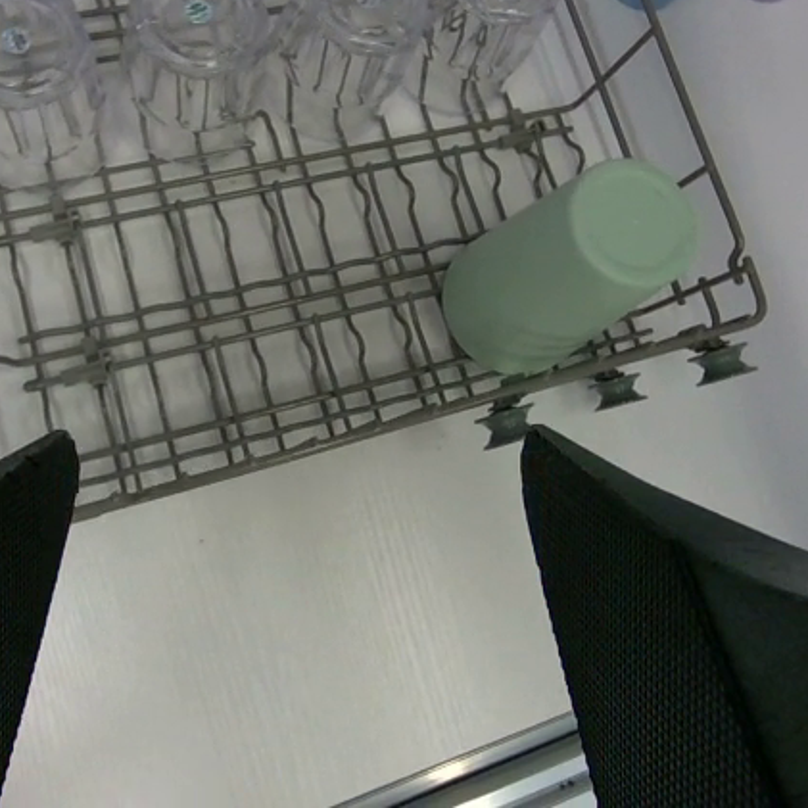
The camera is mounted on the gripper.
Compared with panning right, does panning the camera left carry more or less chance of the light green cup blocking the middle of the view? -> less
Does hugging the left side of the frame give less or more clearance from the light green cup than hugging the right side? -> more
If the rack at pixel (223, 319) were pushed to the right in the image, would it end up nearer the photo's centre? -> yes
